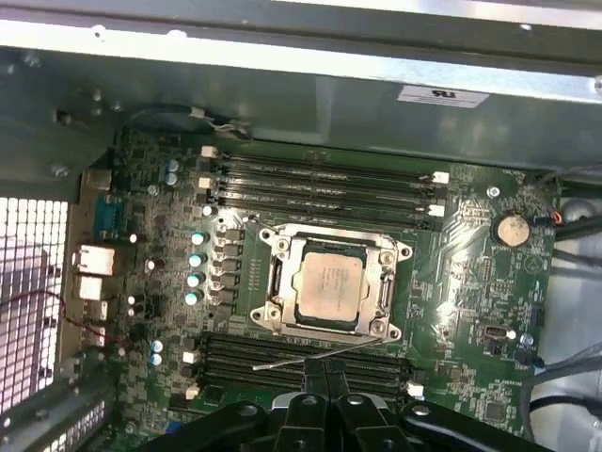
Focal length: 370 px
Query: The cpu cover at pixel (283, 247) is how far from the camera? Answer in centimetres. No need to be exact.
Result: 25
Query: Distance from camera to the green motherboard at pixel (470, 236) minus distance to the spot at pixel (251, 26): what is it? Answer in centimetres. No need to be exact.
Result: 14
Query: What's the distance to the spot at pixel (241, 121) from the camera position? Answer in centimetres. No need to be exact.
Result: 22
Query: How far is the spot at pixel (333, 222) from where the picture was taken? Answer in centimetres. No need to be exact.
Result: 25
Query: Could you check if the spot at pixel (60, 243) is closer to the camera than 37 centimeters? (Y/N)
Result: Y
